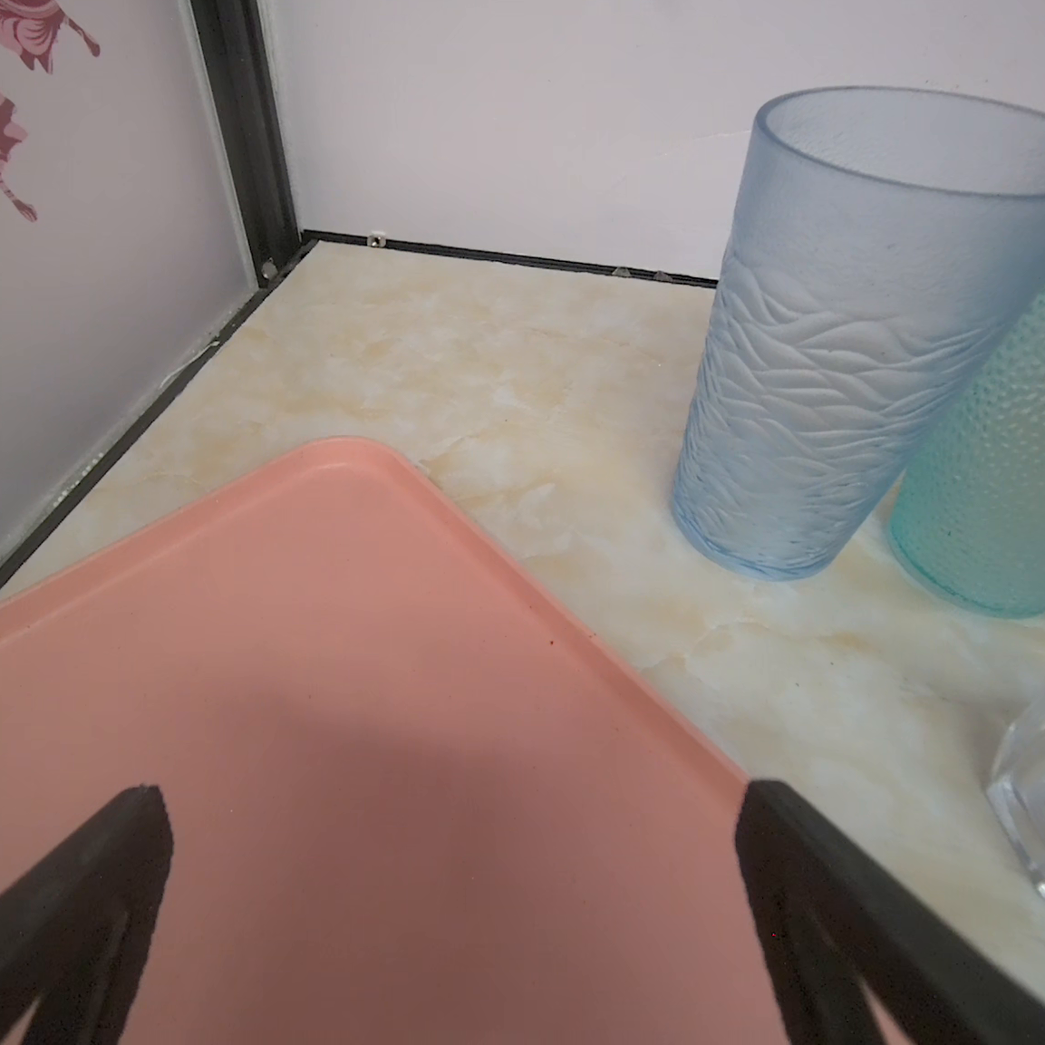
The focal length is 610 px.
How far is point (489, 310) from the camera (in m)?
0.372
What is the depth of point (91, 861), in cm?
7.8
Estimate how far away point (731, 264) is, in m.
0.185
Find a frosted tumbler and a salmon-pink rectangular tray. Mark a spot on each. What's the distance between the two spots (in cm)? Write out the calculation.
Frosted tumbler: at (917, 200), depth ≈ 13.3 cm
Salmon-pink rectangular tray: at (458, 865), depth ≈ 17.0 cm
Difference in the image plane ≈ 18.8 cm
Depth difference = 17.0 - 13.3 = 3.7 cm
Distance = √(difference in the image plane² + depth difference²) = √(18.8² + 3.7²) = 19.2 cm
